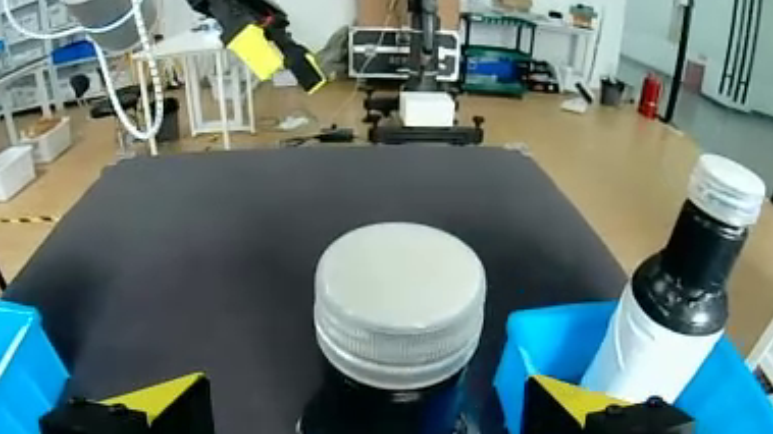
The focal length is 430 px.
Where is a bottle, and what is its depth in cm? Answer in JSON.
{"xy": [670, 316], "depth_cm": 17.4}
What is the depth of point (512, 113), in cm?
331.2
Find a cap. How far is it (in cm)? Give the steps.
Position in the image: (398, 286)
Opposite edges: (315, 305), (482, 305)
Size in the image = 482 - 315 = 167 px
Real size ≈ 3.7 cm
Depth = focal length * real size / size in the image = 430 * 3.7 / 167 = 9.5 cm
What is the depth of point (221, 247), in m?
0.430
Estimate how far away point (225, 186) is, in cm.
54.1
